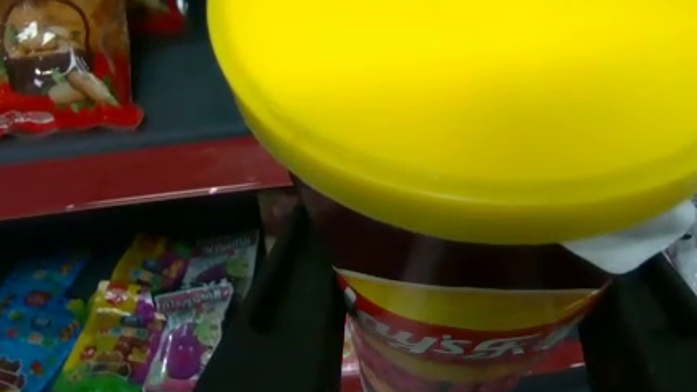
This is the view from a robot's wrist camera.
Which is further off, the spot at pixel (168, 263) or the spot at pixel (75, 177)? Return JSON.
=> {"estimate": "spot at pixel (168, 263)"}
Which is further off, the spot at pixel (241, 204) or the spot at pixel (542, 386)? Return JSON.
=> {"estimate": "spot at pixel (542, 386)"}
Which is further off, the spot at pixel (128, 159) or the spot at pixel (149, 350)? Return JSON.
=> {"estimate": "spot at pixel (149, 350)"}
